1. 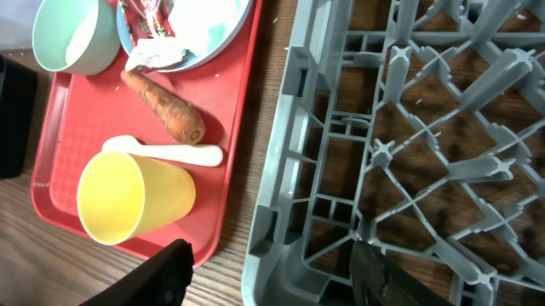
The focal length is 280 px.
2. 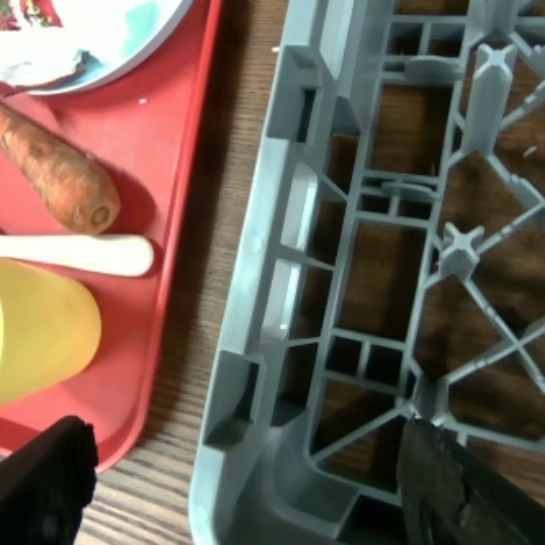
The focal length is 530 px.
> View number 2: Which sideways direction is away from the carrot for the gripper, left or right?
Right
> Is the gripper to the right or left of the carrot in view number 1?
Right
